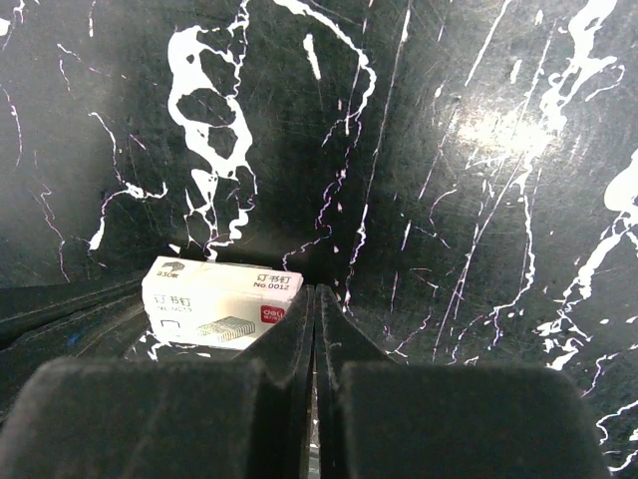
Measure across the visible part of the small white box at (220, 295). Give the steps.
Actual size ≈ 3.1 cm
Edge pixels: (215, 346), (224, 264)
Size in pixels = √((224 - 215)² + (346 - 264)²) = 82 px
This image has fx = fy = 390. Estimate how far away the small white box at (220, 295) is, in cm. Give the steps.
Depth = focal length · actual size / size in pixels = 390 · 3.1 / 82 = 14.7 cm
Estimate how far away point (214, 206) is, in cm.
13.6
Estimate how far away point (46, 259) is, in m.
0.164
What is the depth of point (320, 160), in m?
0.120
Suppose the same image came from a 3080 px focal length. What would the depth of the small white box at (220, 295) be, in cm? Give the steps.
Depth = focal length · actual size / size in pixels = 3080 · 3.1 / 82 = 116.4 cm
